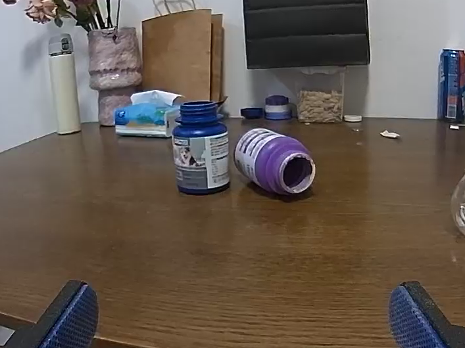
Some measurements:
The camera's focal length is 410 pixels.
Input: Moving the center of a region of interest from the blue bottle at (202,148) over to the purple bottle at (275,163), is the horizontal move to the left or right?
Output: right
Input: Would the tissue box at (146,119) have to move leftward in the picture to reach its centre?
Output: no
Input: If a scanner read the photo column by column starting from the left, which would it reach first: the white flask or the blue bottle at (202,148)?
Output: the white flask
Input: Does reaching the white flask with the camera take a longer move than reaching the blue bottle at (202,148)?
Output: yes
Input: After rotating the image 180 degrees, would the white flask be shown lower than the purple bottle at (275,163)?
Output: yes
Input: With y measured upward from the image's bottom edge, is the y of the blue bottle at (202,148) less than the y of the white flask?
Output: yes
